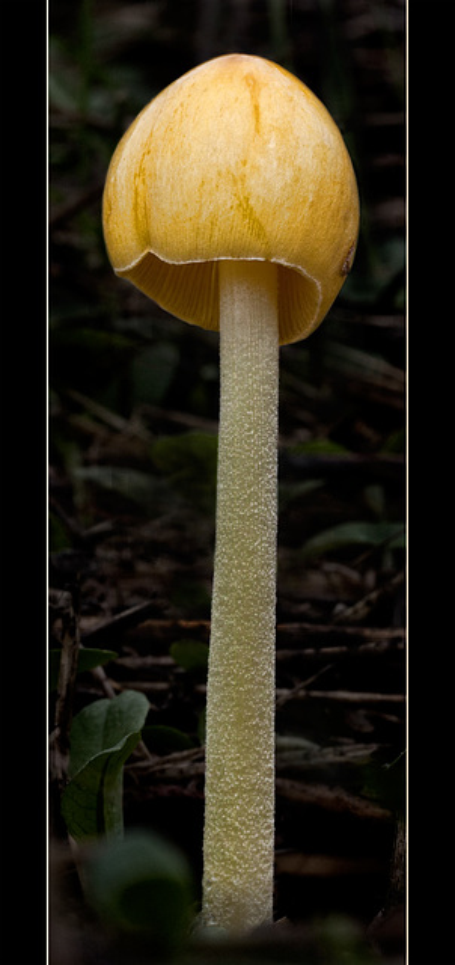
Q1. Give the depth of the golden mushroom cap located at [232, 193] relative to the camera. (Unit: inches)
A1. 4.6 inches

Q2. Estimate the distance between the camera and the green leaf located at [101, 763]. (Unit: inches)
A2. 5.1 inches

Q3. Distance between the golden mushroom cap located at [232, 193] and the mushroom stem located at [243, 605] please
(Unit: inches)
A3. 1.3 inches

